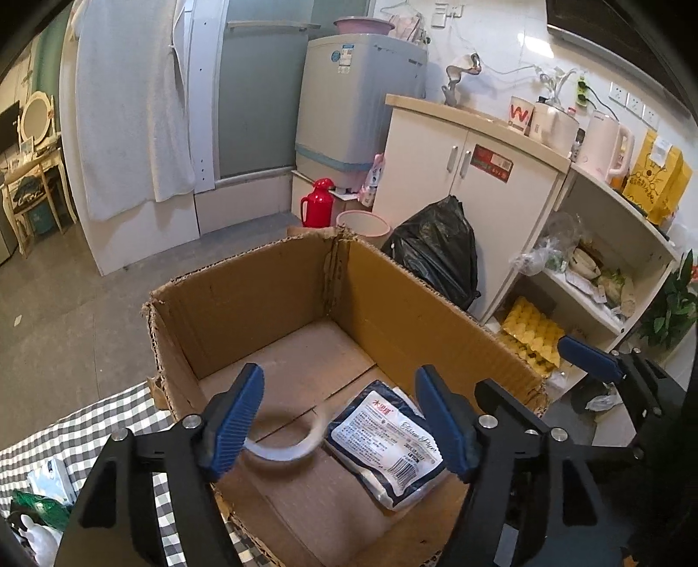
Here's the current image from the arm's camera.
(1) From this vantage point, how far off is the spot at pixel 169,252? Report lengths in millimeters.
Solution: 1175mm.
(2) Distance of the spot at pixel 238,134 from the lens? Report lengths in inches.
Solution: Close to 43.4in.
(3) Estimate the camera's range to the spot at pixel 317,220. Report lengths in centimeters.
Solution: Around 116.0cm.
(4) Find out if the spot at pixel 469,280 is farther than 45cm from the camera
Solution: Yes.
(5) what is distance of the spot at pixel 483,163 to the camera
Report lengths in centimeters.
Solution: It's about 70.0cm away.
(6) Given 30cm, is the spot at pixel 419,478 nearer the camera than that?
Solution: Yes.
